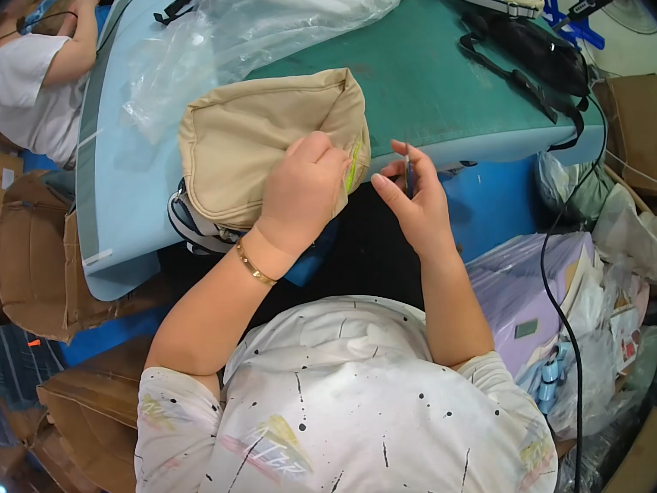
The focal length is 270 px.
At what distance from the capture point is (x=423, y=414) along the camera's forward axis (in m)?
0.198

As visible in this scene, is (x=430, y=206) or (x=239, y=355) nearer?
(x=430, y=206)

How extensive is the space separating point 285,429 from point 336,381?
73 millimetres

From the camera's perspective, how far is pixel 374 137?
31.4 cm

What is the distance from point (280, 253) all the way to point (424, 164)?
18.3cm

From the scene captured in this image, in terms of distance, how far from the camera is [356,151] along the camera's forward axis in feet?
0.954

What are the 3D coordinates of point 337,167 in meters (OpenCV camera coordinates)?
(0.009, -0.073, 0.236)

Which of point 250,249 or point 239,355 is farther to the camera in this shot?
point 239,355

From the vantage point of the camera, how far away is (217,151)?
0.259 meters

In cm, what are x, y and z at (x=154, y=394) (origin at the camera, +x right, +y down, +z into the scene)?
(-17.1, 14.4, 18.7)

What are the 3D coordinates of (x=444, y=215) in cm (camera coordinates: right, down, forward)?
(12.8, -3.5, 27.1)

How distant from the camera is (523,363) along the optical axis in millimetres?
567

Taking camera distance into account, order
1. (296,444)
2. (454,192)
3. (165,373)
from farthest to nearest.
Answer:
(454,192), (165,373), (296,444)

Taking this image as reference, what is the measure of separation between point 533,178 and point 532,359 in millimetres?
979

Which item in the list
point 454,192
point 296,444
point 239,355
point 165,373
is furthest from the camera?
point 454,192

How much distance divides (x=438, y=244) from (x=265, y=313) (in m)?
0.410

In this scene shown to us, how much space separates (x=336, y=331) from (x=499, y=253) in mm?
930

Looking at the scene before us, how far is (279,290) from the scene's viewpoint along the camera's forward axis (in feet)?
1.848

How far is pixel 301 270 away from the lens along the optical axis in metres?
0.578

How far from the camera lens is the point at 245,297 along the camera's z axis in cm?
24.7

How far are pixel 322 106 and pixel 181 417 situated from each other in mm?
351

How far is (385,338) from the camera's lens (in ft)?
1.166
